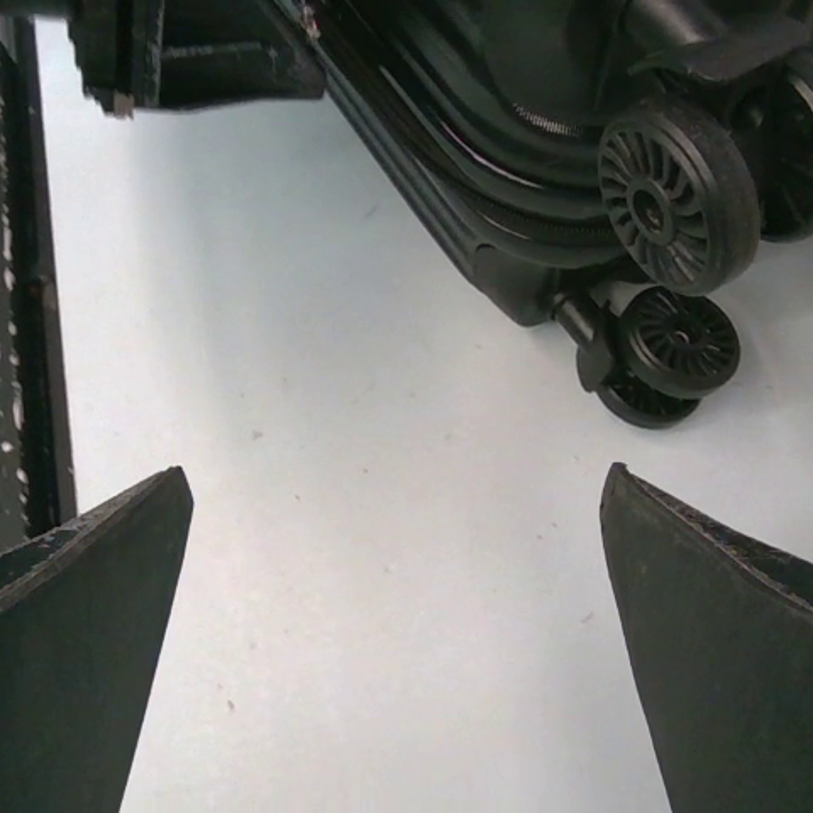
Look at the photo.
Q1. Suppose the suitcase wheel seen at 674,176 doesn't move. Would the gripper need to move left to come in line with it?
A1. Nope

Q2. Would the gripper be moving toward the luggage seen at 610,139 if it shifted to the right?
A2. Yep

